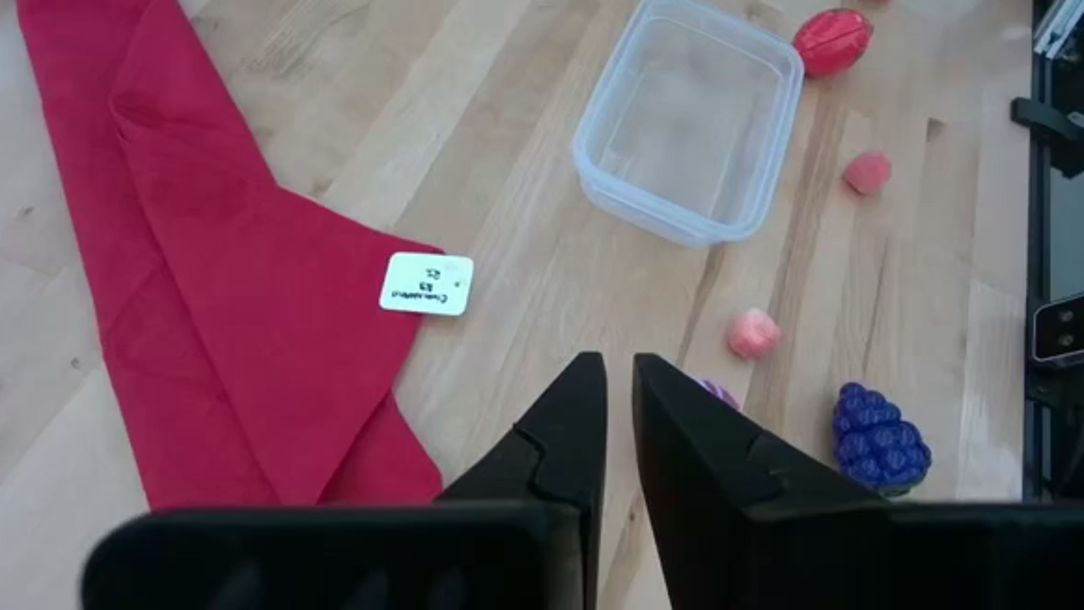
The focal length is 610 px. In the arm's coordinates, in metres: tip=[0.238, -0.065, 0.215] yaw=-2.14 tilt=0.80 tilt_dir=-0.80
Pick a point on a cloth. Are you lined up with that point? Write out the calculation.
Cloth: at (172, 219)
Where the gripper would land if it went straight down: (489, 495)
Error right in the picture ≈ -0.179 m
Error up in the picture ≈ 0.136 m
Picture right, in the arm's axes = (cos(yaw), sin(yaw)) = (cos(-2.14), sin(-2.14)) = (-0.539, -0.842)
Picture up, in the arm's axes = (-sin(yaw), cos(yaw)) = (0.842, -0.539)
Move = error right × picture right + error up × picture up = -0.179 × (-0.539, -0.842) + 0.136 × (0.842, -0.539) = (0.211, 0.077) m
New position = tip + move = (0.238, -0.065) + (0.211, 0.077) = (0.449, 0.012) m
Distance to move = √(0.211² + 0.077²) = 0.225 m
Lined up (within 0.02 m)? 0.225 ≥ 0.02, so no
